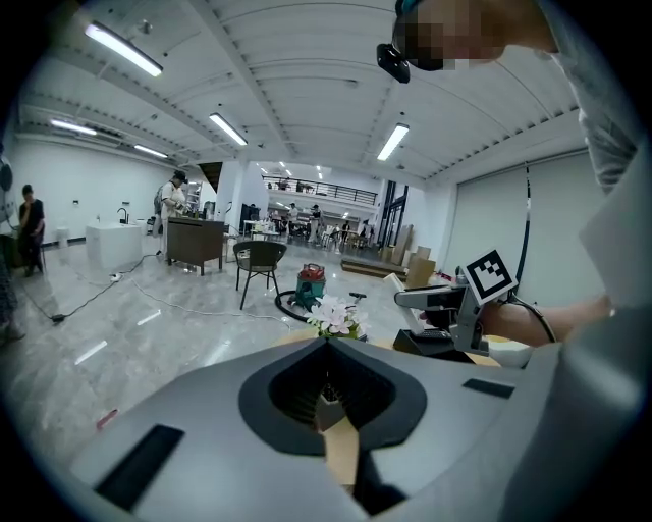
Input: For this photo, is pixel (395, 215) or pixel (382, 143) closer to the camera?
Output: Pixel (382, 143).
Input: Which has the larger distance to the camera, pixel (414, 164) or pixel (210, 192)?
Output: Pixel (210, 192).
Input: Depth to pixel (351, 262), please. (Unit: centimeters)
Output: 414 centimeters.
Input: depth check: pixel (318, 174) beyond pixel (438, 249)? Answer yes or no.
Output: Yes.
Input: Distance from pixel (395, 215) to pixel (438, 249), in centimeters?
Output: 249 centimeters.
